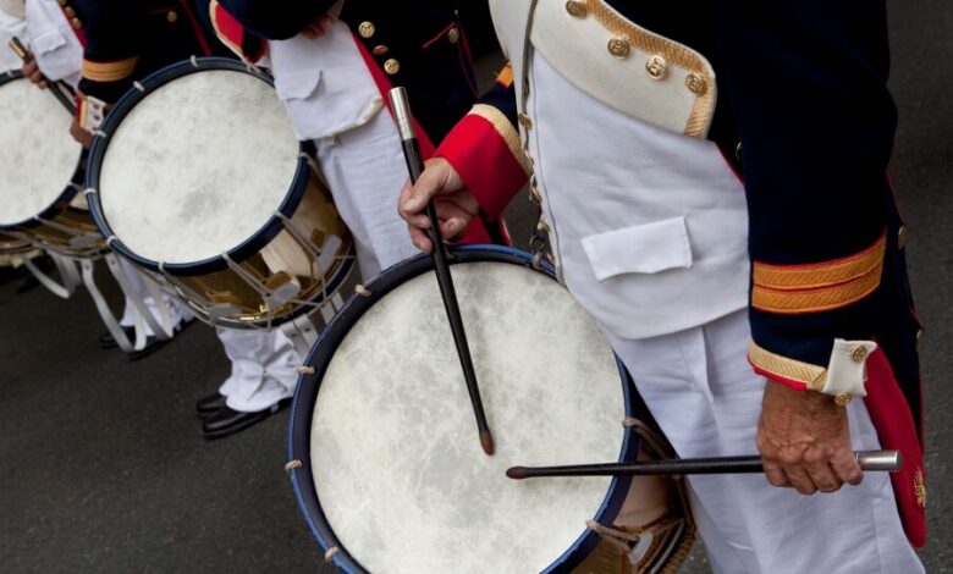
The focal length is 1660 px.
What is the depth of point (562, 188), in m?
1.681
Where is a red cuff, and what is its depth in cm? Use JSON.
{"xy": [484, 163], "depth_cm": 191.2}
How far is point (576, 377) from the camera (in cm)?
184.9
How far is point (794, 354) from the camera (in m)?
1.555
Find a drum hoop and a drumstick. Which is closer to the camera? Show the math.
Drum hoop: at (117, 121), depth ≈ 259.7 cm
Drumstick: at (700, 465), depth ≈ 166.1 cm
Comparison: 166.1 < 259.7
Closer: drumstick
